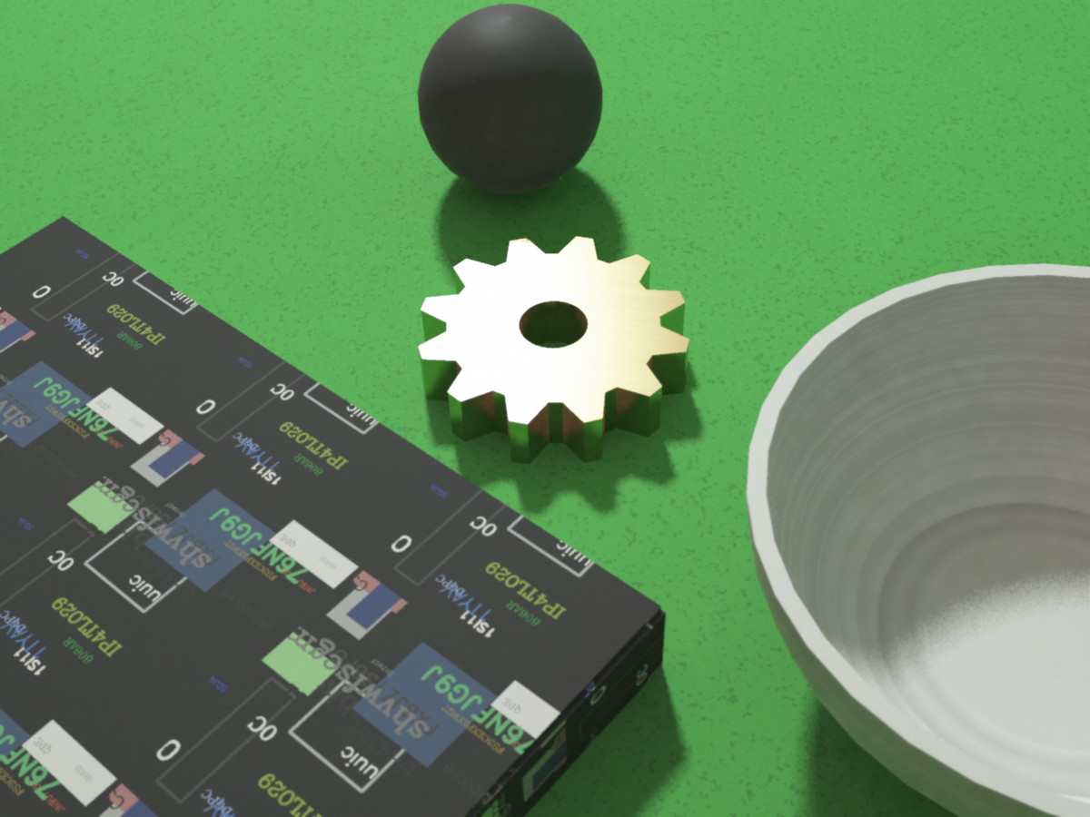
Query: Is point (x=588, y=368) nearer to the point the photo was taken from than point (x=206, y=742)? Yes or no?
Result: No.
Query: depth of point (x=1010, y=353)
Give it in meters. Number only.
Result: 0.26
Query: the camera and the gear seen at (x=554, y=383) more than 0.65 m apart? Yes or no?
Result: No.
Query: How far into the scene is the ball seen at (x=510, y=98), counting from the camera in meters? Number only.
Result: 0.31
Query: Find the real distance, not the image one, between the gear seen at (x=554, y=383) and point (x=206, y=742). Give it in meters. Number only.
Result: 0.10
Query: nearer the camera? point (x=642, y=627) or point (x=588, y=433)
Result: point (x=642, y=627)
